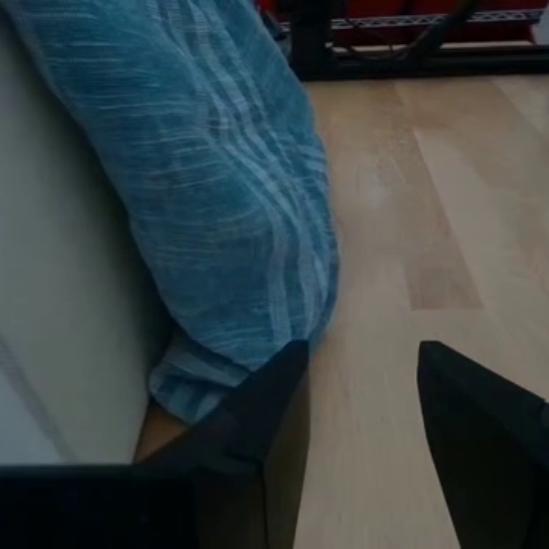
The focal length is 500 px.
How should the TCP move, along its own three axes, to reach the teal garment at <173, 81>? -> 7 centimetres left, then 6 centimetres up, then 10 centimetres forward
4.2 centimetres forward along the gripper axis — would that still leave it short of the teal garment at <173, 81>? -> yes
